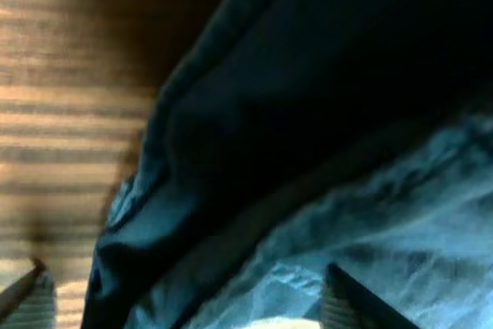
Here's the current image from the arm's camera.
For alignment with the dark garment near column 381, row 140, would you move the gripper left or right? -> right
